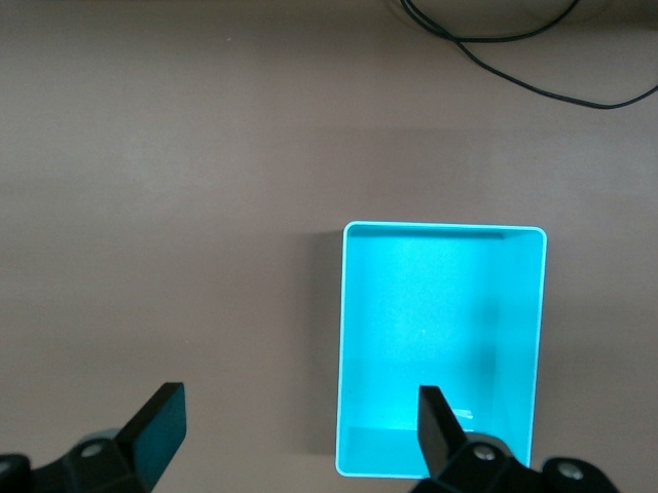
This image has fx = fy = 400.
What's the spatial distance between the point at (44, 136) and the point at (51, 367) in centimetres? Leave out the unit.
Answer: 34.7
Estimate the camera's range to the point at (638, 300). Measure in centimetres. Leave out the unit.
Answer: 57.0
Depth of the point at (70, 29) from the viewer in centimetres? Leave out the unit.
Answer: 56.7
